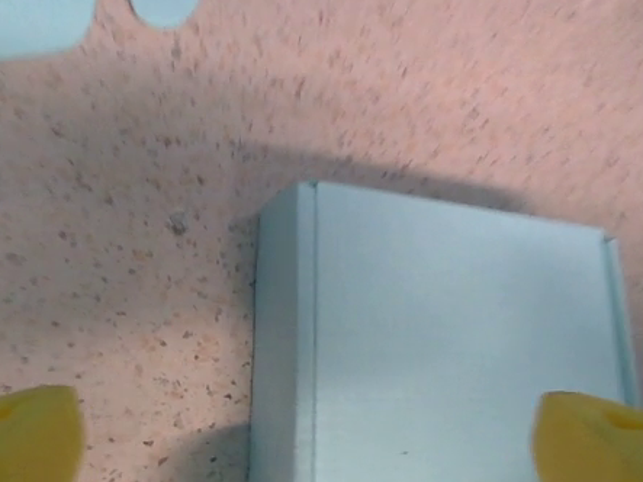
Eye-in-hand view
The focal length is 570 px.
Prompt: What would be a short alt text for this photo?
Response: Pale box on a speckled surface

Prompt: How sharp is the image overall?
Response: Somewhat soft and blurry

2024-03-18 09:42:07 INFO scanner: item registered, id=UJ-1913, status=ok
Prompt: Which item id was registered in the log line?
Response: UJ-1913

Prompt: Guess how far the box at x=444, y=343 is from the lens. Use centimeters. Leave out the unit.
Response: 20.2

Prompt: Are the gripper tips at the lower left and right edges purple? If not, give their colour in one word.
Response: Yellow

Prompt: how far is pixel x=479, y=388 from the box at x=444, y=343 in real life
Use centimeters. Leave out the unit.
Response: 2.1

